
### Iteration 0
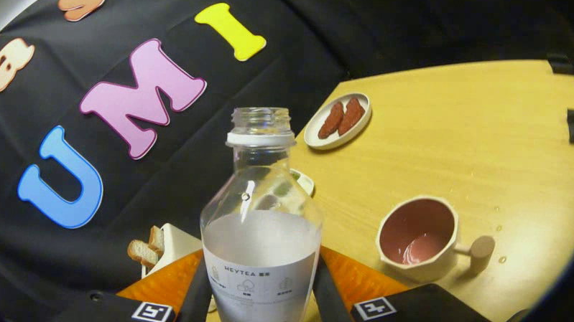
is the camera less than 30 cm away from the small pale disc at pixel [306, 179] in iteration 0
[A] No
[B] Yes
[A]
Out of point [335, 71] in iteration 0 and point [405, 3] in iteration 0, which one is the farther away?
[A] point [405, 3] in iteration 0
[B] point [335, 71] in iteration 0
[B]

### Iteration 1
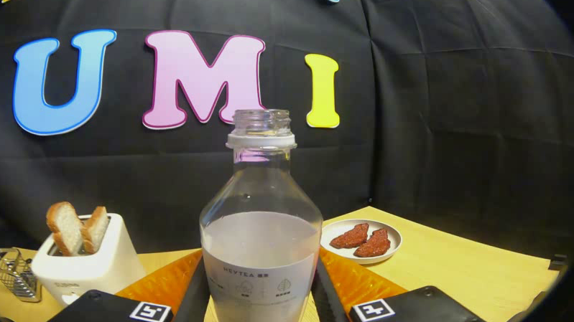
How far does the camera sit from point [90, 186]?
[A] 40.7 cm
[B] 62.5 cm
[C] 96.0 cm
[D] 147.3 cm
[A]
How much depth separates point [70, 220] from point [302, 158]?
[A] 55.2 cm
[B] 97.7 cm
[A]
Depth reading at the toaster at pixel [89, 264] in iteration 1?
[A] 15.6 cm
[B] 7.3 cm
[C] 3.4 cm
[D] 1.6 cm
[A]

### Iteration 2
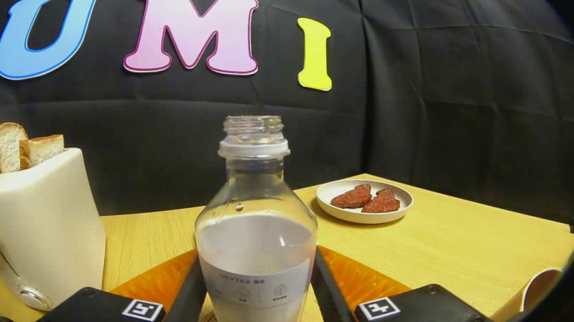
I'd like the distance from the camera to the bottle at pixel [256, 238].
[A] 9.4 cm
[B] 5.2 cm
[A]
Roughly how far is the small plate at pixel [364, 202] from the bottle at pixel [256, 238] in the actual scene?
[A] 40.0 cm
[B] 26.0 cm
[A]
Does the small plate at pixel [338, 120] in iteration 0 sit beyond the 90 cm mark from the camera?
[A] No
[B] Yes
[A]

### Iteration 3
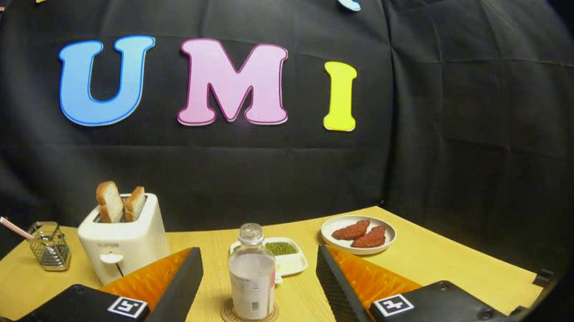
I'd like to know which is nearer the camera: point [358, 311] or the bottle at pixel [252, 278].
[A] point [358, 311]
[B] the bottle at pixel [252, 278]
[A]
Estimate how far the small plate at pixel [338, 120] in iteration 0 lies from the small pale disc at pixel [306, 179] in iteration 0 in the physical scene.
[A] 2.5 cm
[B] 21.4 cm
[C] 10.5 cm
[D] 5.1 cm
[B]
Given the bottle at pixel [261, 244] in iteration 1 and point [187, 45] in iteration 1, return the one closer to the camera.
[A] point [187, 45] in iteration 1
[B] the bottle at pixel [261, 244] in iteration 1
[B]
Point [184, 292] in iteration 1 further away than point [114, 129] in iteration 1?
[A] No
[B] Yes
[A]
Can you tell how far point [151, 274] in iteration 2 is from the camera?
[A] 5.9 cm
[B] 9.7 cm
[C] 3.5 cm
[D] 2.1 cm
[B]
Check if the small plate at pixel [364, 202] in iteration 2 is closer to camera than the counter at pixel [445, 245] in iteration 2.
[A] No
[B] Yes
[A]
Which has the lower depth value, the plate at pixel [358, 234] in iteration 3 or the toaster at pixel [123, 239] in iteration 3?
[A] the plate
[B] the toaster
[B]
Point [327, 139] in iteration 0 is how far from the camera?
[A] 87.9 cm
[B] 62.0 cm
[B]
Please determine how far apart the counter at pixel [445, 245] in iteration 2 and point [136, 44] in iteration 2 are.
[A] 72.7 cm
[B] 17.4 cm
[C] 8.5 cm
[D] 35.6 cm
[A]
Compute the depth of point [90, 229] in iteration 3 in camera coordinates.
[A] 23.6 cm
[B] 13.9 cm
[A]
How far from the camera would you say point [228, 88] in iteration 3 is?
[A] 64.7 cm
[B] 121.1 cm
[A]
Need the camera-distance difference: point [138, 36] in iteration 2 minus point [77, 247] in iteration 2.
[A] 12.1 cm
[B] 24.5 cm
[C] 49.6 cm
[B]
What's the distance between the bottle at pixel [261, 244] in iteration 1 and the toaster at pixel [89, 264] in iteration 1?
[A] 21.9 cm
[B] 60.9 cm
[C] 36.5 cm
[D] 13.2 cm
[A]
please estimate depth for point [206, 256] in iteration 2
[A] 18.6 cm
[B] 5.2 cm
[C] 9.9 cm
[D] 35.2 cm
[C]
